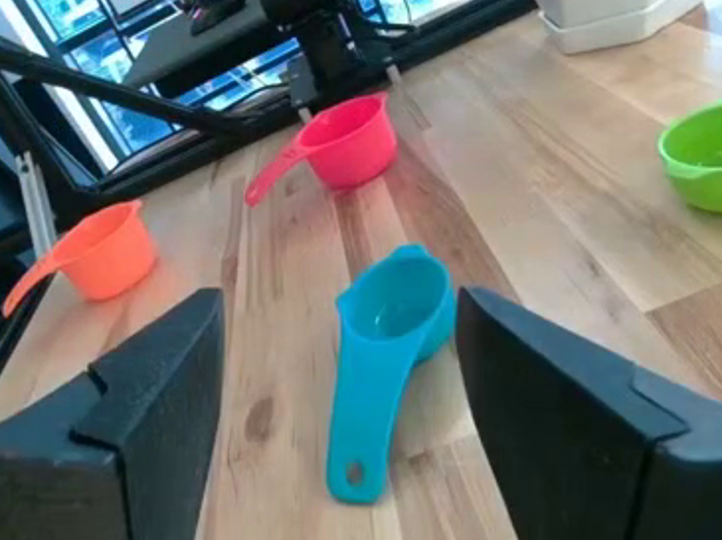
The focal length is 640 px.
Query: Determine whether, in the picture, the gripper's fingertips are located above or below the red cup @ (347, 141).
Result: below
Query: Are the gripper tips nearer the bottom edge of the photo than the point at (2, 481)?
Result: no
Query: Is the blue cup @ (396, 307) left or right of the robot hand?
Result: right
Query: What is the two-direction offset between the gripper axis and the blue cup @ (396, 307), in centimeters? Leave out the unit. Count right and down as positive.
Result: [4.8, 12.1]
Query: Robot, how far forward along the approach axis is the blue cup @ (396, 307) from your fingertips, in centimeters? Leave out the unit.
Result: 21.4
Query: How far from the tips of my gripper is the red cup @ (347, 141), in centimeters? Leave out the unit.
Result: 39.8
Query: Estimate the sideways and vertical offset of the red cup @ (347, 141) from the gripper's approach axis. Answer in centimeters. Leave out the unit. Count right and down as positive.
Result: [3.5, 7.4]
